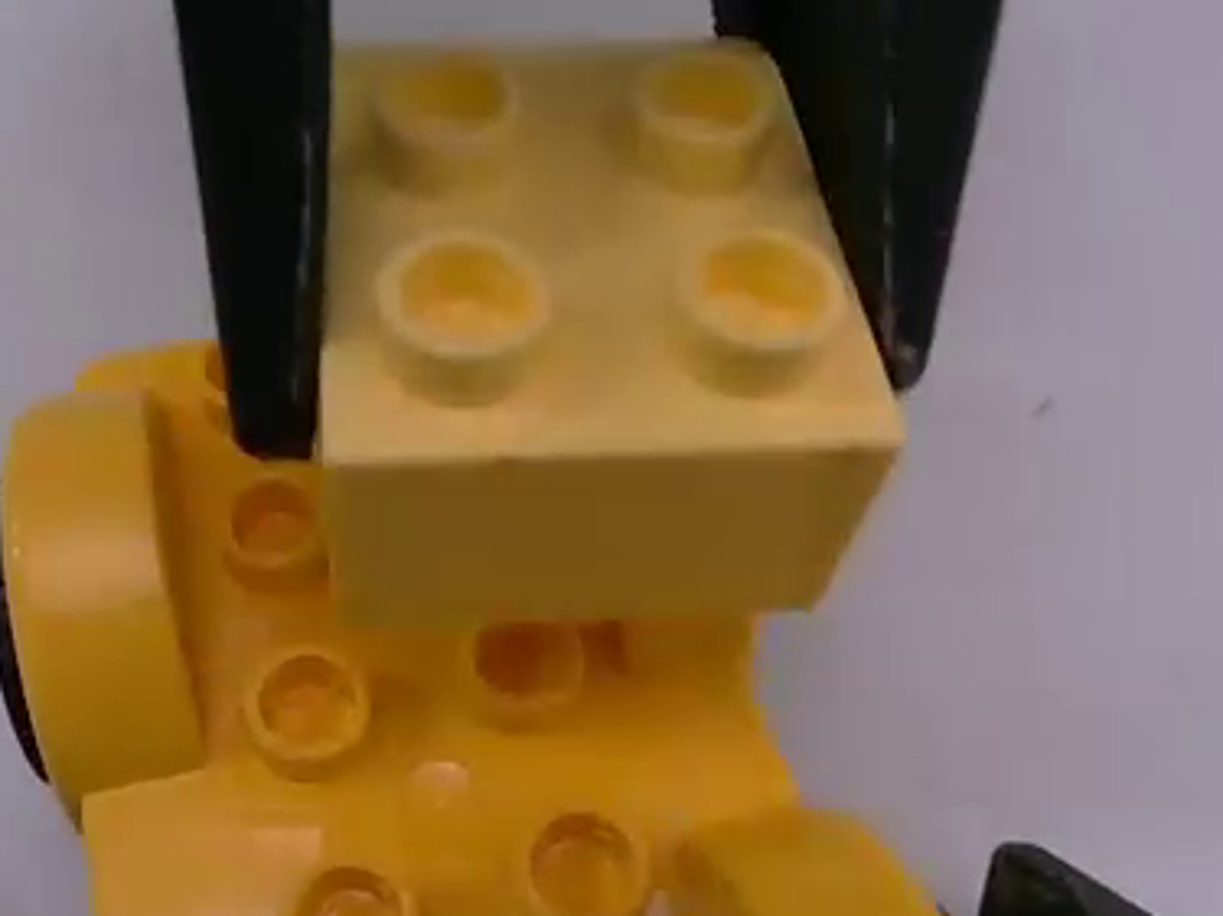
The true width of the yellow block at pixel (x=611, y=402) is 3.2 centimetres.
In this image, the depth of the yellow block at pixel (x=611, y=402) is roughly 7.3 centimetres.
